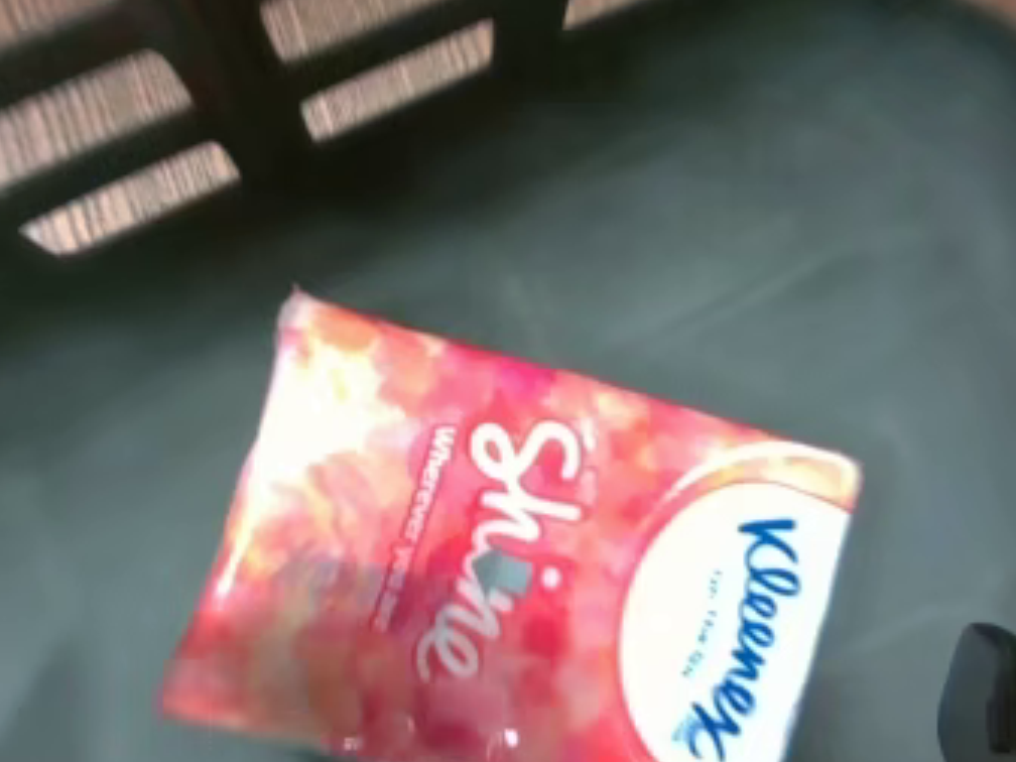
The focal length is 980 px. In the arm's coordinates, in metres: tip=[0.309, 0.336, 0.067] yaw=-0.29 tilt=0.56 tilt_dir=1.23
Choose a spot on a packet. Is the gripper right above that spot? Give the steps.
Packet: at (518, 600)
Going straight down, the gripper lands at: (442, 648)
Error right in the picture ≈ 0.009 m
Error up in the picture ≈ 0.006 m
Picture right, in the arm's axes = (cos(yaw), sin(yaw)) = (cos(-0.29), sin(-0.29)) = (0.958, -0.286)
Picture up, in the arm's axes = (-sin(yaw), cos(yaw)) = (0.286, 0.958)
Move = error right · picture right + error up · picture up = 0.009 · (0.958, -0.286) + 0.006 · (0.286, 0.958) = (0.010, 0.003) m
Goal = tip + move = (0.309, 0.336) + (0.010, 0.003) = (0.319, 0.339) m
Distance to move = √(0.010² + 0.003²) = 0.010 m
Lined up (within 0.02 m)? 0.010 < 0.02, so yes
